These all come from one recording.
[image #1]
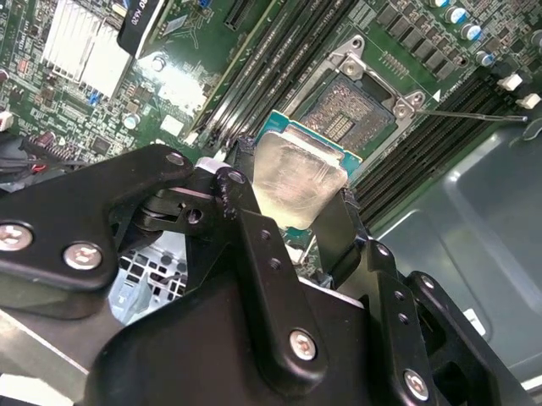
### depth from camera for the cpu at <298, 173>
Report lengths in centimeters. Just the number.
14.4

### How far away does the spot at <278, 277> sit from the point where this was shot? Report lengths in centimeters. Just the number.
7.5

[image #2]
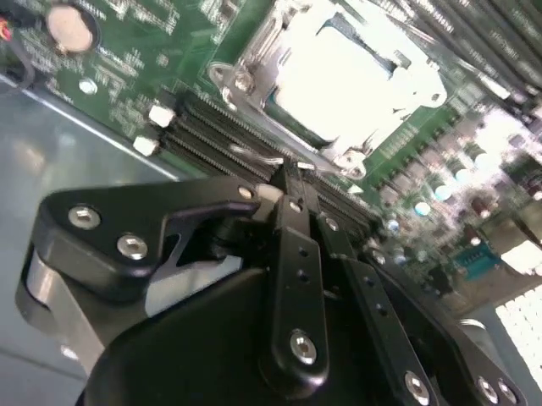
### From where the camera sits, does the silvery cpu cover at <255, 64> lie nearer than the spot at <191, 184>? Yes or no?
No

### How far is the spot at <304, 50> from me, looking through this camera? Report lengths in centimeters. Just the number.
15.1

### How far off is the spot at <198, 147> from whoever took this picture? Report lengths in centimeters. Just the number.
18.9

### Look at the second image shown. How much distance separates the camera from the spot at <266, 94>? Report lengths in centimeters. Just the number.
16.4

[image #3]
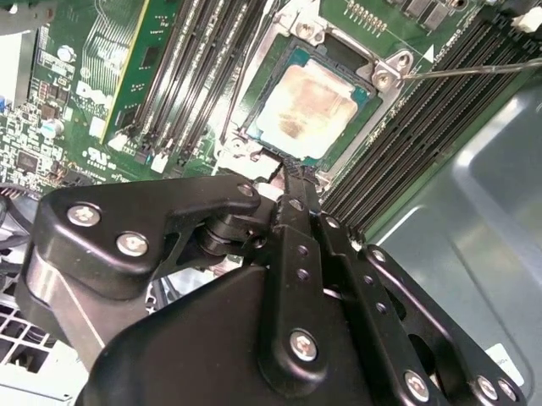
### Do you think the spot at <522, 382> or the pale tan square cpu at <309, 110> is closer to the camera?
spot at <522, 382>

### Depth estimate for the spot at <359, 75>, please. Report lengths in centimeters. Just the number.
17.0

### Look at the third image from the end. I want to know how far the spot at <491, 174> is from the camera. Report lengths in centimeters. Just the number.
22.6

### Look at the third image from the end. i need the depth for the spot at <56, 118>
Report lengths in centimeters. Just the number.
23.4

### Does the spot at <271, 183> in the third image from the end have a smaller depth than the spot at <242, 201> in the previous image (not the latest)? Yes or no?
No

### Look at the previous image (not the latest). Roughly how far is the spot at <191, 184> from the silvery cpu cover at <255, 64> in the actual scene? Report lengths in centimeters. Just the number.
8.4

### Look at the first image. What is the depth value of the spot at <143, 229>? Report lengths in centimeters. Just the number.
9.7

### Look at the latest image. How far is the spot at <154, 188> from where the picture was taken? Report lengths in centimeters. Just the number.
9.0

